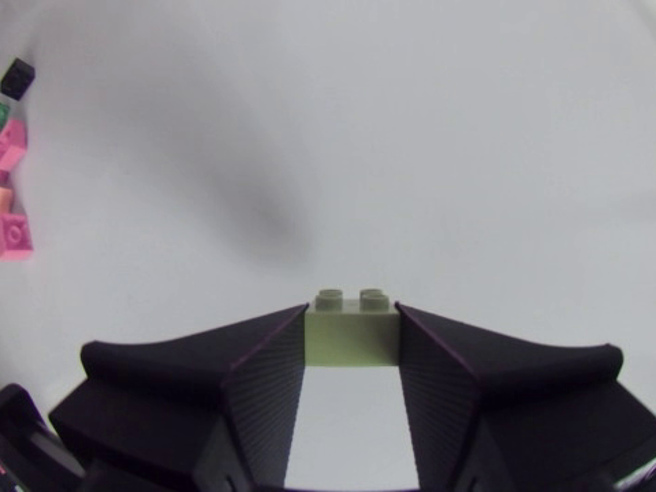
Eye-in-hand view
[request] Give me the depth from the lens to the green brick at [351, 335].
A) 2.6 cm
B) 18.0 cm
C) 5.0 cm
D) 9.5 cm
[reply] D
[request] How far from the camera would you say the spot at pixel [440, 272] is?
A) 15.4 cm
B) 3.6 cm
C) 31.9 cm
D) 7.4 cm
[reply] A
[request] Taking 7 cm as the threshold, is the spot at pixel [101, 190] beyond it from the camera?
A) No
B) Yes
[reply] B
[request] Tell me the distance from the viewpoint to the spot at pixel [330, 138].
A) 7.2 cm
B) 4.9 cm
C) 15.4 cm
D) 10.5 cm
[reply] C
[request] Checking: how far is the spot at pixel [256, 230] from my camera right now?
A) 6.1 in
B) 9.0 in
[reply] A
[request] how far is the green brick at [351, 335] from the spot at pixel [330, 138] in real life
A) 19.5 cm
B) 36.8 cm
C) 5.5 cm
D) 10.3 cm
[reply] D
